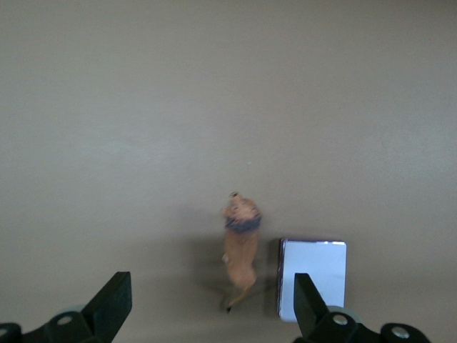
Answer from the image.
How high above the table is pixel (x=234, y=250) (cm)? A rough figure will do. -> It's 2 cm up.
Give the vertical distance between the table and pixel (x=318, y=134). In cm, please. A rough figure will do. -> It's 0 cm up.
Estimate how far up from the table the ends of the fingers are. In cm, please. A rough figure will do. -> The drop is 14 cm.
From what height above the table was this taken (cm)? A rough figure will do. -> It's 31 cm up.
